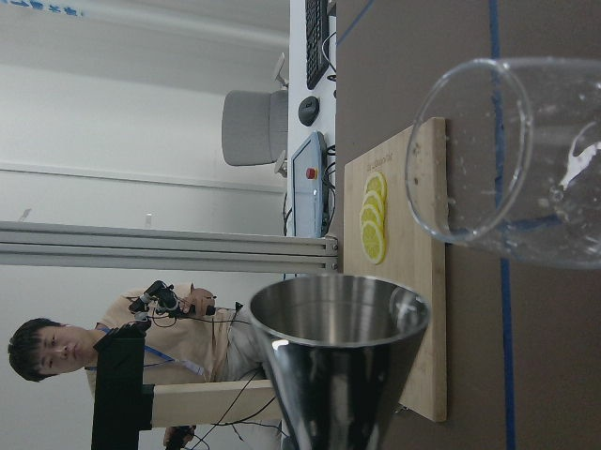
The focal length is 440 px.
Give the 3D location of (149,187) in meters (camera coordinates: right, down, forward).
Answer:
(-0.886, -0.232, 2.561)

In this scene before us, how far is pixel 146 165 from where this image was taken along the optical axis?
2.571 m

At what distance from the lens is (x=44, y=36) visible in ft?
8.191

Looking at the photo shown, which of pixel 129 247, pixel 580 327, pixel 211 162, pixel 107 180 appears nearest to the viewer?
pixel 580 327

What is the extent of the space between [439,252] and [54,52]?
2.767 metres

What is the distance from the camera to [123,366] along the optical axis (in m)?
1.193

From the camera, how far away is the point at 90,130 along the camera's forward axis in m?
2.501

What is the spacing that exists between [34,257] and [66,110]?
2218 mm

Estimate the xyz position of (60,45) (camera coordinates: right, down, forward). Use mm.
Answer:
(-1390, -1055, 2514)

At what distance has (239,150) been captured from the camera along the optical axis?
2257 millimetres

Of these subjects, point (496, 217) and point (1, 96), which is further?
point (1, 96)

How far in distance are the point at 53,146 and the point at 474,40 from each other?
2.536m

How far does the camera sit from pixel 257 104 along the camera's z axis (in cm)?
235.6

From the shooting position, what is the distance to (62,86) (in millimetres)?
2487

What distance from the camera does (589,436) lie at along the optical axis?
303 mm

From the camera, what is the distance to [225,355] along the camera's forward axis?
5.662 ft

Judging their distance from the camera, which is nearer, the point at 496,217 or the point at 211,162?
the point at 496,217

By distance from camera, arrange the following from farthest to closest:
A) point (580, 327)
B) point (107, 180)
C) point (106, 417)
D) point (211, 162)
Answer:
point (211, 162), point (107, 180), point (106, 417), point (580, 327)

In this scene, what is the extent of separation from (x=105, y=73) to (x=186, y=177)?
0.765 meters

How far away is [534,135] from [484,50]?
35.1 centimetres

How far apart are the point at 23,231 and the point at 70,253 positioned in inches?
2.69

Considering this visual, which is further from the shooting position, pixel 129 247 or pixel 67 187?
pixel 67 187

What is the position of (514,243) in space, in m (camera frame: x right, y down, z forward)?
(0.069, 0.005, 0.142)
